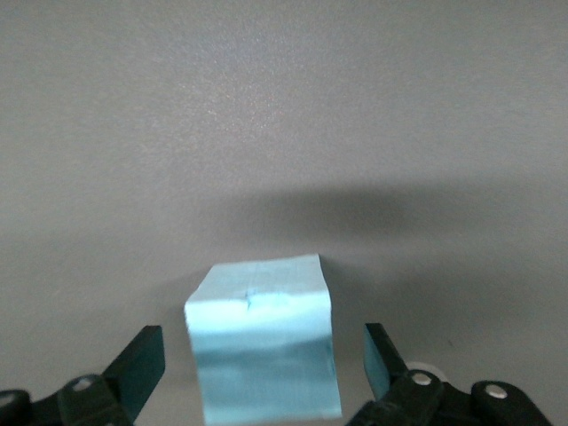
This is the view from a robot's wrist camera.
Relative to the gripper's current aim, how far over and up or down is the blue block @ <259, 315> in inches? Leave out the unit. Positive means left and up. (0.0, 0.9)
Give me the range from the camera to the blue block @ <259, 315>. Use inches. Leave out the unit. 5.5
